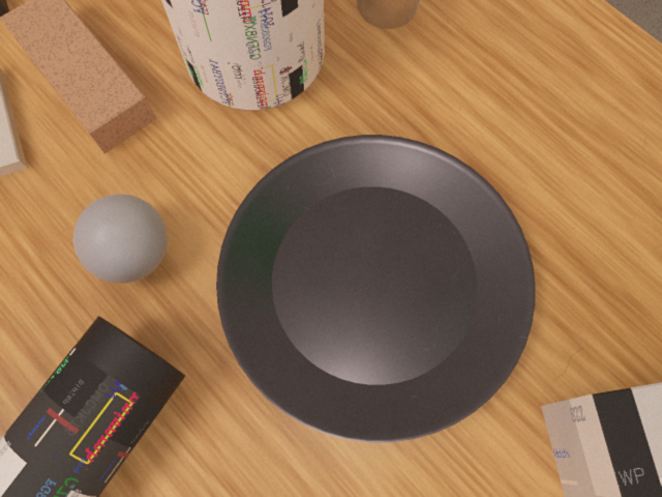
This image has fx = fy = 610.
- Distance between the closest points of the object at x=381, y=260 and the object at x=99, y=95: 68 mm
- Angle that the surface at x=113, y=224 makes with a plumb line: 82 deg
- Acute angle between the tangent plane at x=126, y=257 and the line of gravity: 40 deg
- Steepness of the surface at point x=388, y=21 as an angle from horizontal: 87 deg
